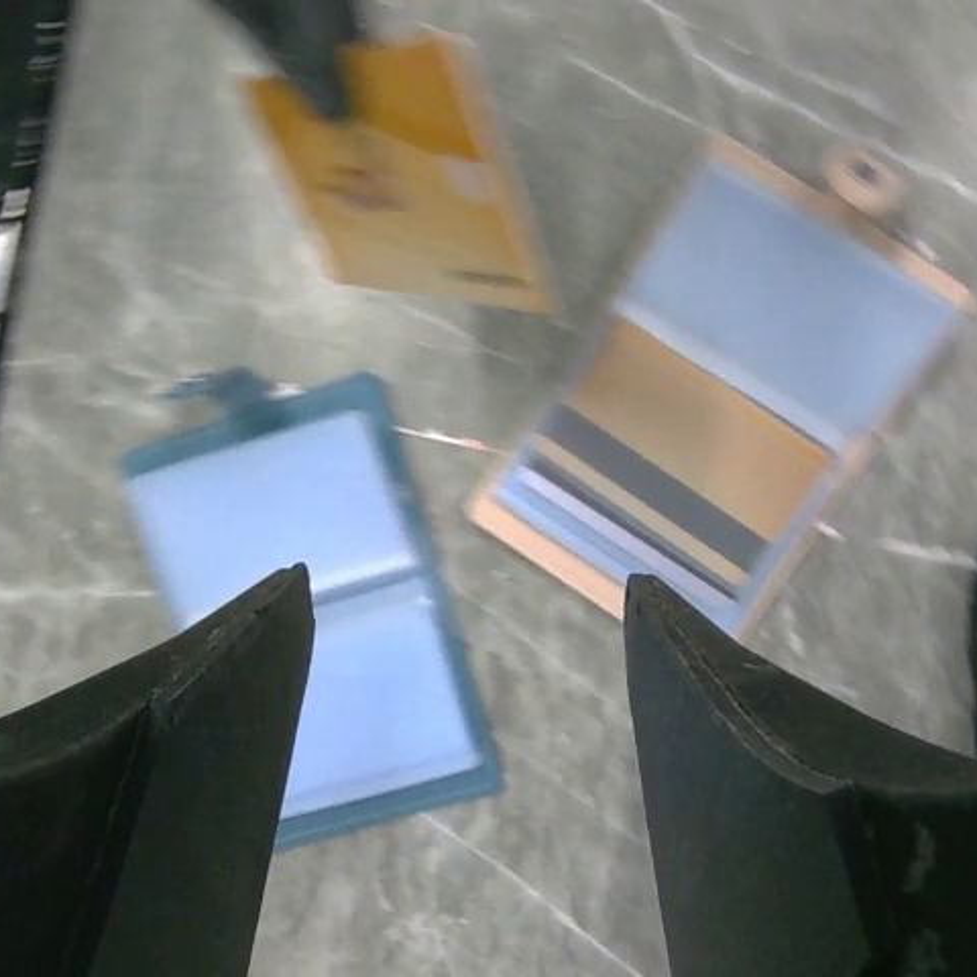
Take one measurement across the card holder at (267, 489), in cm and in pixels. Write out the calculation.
Real size ≈ 17.4 cm
Edge pixels: (233, 371), (375, 823)
Size in pixels = √((375 - 233)² + (823 - 371)²) = 474 px
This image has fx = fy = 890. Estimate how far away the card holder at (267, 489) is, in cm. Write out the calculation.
Depth = focal length × real size / size in pixels = 890 × 17.4 / 474 = 32.7 cm
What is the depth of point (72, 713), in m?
0.087
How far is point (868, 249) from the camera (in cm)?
27.8
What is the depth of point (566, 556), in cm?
31.3
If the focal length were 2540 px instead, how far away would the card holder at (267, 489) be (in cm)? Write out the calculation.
Depth = focal length × real size / size in pixels = 2540 × 17.4 / 474 = 93.2 cm
